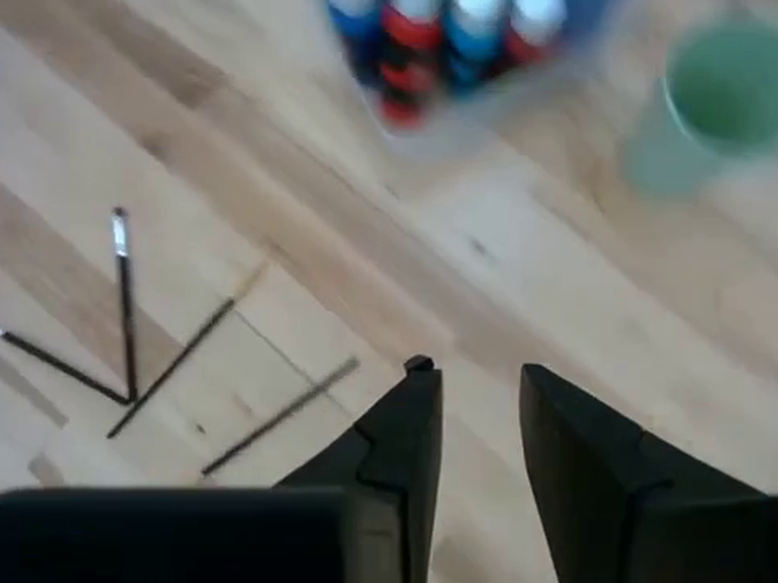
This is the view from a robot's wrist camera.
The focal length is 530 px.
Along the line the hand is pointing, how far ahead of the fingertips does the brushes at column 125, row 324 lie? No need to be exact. 0.25 metres.
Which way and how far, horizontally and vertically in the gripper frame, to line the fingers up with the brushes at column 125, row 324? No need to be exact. 0.23 metres to the left / 0.10 metres down.
